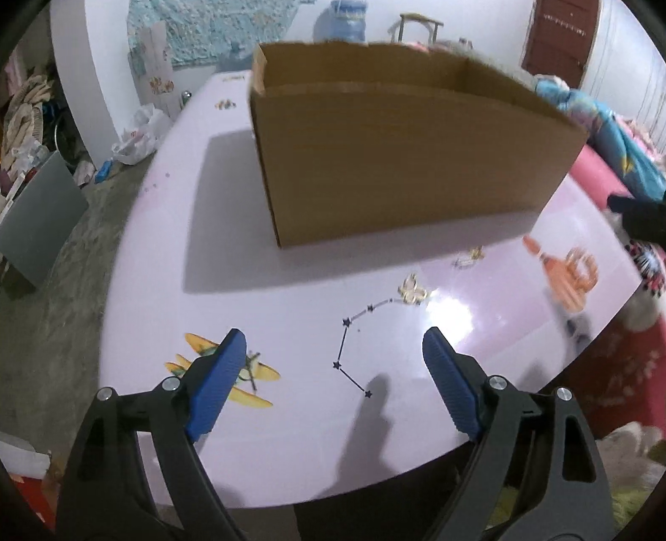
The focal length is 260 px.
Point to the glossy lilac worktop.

column 248, row 270

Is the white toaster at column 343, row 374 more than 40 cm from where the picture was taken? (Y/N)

The camera can't see the white toaster from here.

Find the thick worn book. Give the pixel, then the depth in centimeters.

The camera can't see the thick worn book from here.

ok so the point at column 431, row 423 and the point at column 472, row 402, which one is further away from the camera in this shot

the point at column 431, row 423

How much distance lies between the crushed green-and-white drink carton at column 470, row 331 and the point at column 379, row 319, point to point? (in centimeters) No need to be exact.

The camera can't see the crushed green-and-white drink carton from here.

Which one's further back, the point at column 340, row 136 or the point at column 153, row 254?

the point at column 153, row 254

